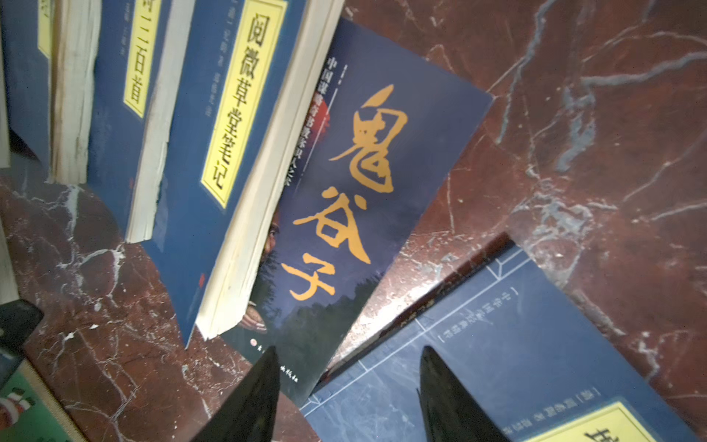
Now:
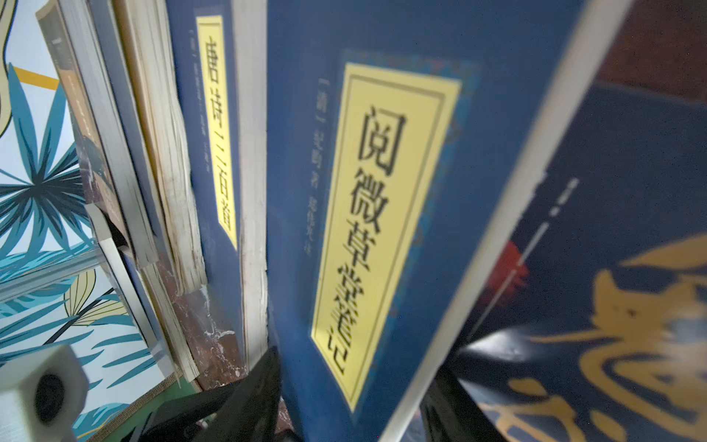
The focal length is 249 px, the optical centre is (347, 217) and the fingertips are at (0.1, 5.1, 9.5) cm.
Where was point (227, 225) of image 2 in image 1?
[135, 99]
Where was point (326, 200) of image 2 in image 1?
[226, 71]
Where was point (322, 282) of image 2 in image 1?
[215, 130]
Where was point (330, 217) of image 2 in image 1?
[227, 81]
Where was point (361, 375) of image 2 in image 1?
[232, 180]
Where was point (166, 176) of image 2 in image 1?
[69, 48]
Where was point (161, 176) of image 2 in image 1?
[63, 46]
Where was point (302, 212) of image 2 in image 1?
[208, 86]
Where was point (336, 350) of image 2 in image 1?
[219, 176]
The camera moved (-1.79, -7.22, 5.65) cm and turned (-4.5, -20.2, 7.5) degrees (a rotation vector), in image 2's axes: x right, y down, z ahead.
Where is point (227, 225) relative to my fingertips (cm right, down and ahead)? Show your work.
Match in image 1: (135, 99)
Lens distortion: small, but non-square pixels can throw off triangulation
Depth by eye ≈ 13.2 cm
Right of the camera = (x − centre x) × depth / focal length = (227 − 347) × 13.2 / 249 = -6.4 cm
Down from the camera = (y − centre y) × depth / focal length = (225 − 217) × 13.2 / 249 = 0.4 cm
Offset = (right, down, depth) − fingertips = (-6.4, 0.4, 13.2) − (0.1, 5.1, 9.5) = (-6.5, -4.7, 3.7) cm
Between the fingers? no
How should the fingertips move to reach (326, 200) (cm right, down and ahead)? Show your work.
Match in image 1: (226, 71)
Lens distortion: small, but non-square pixels can throw off triangulation
Depth by eye ≈ 7.6 cm
Right of the camera = (x − centre x) × depth / focal length = (326 − 347) × 7.6 / 249 = -0.6 cm
Down from the camera = (y − centre y) × depth / focal length = (200 − 217) × 7.6 / 249 = -0.5 cm
Offset = (right, down, depth) − fingertips = (-0.6, -0.5, 7.6) − (0.1, 5.1, 9.5) = (-0.7, -5.6, -1.9) cm
Between the fingers? no
